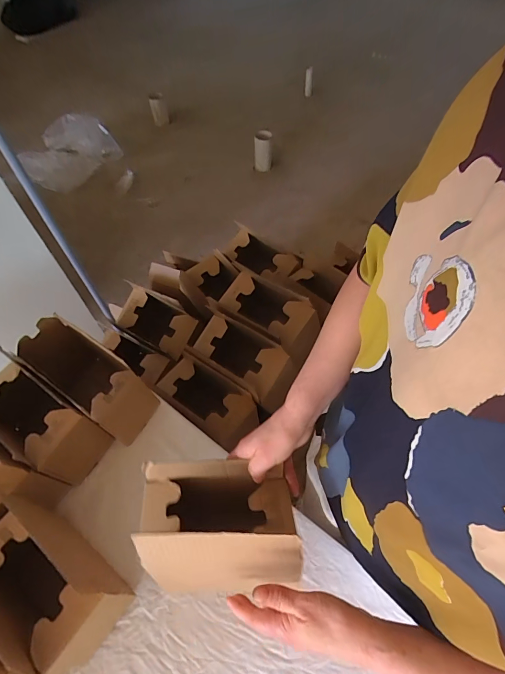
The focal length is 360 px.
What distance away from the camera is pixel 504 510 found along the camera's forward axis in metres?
0.193

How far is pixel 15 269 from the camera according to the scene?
88.4 centimetres

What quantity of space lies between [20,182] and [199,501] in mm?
711

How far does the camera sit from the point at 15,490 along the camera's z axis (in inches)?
20.90

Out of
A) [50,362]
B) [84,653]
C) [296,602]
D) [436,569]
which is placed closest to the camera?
[436,569]

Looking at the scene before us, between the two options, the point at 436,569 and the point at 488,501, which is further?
the point at 436,569

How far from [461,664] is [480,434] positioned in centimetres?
24.0

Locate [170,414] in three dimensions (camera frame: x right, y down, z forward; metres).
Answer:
(-0.168, 0.163, 0.727)

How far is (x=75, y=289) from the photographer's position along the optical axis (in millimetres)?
978

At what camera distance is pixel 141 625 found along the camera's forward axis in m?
0.521

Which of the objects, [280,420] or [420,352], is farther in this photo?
[280,420]

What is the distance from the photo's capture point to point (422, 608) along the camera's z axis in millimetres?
309

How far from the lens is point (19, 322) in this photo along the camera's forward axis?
0.973 meters

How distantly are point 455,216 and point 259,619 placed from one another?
416 millimetres

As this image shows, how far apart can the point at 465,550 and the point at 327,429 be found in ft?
0.784

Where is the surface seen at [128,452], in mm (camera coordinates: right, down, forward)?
(-239, 226, 681)

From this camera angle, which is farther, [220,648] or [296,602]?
[220,648]

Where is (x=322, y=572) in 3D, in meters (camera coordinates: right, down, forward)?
(0.112, 0.379, 0.543)

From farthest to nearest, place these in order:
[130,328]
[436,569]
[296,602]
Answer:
1. [130,328]
2. [296,602]
3. [436,569]

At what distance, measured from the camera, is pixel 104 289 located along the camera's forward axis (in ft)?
5.837

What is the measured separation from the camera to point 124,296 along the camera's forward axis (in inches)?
71.45

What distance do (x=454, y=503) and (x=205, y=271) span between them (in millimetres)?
984

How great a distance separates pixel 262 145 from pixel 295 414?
2061 mm
